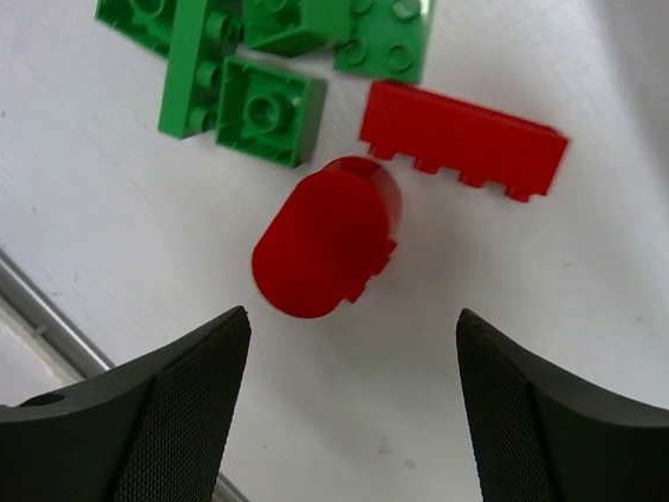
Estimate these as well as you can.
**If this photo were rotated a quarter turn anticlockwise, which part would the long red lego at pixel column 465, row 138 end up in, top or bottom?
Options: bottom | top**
top

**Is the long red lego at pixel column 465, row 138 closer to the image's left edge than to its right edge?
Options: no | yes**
no

